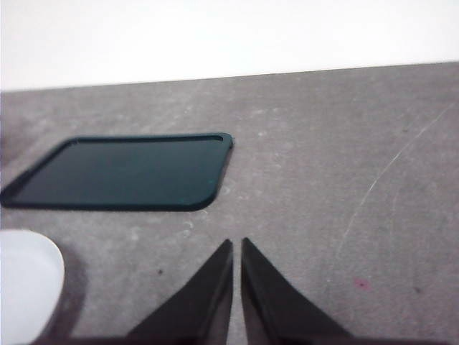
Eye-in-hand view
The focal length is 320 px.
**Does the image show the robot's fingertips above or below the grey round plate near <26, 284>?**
above

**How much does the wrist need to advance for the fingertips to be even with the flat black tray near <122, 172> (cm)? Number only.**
27.2

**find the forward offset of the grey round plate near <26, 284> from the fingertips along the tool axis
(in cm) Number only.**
11.4

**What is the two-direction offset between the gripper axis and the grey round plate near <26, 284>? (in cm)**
left: 17.4 / down: 11.3

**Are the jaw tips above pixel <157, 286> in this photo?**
yes

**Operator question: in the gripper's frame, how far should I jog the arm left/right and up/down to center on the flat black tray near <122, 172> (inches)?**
left: 5.5 / down: 3.0

